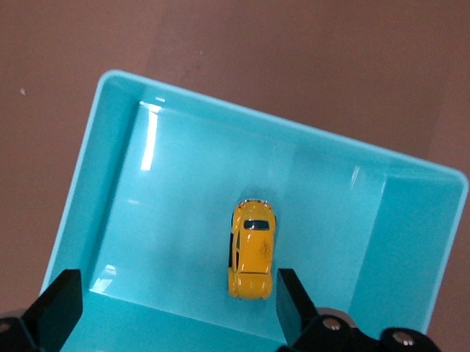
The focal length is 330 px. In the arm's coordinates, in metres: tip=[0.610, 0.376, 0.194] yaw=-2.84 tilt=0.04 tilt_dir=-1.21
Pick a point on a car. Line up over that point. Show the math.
Car: at (252, 250)
Where the gripper would land: (192, 198)
Error right in the image ≈ 0.059 m
Error up in the image ≈ -0.043 m
Image right, in the arm's axes = (cos(yaw), sin(yaw)) = (cos(-2.84), sin(-2.84)) = (-0.955, -0.297)
Image up, in the arm's axes = (-sin(yaw), cos(yaw)) = (0.297, -0.955)
Move = error right × image right + error up × image up = 0.059 × (-0.955, -0.297) + (-0.043) × (0.297, -0.955) = (-0.069, 0.024) m
Target = tip + move = (0.610, 0.376) + (-0.069, 0.024) = (0.541, 0.400) m
Distance to move = √((-0.069)² + 0.024²) = 0.073 m
Lined up to begin with (within 0.02 m)? 0.073 ≥ 0.02, so no
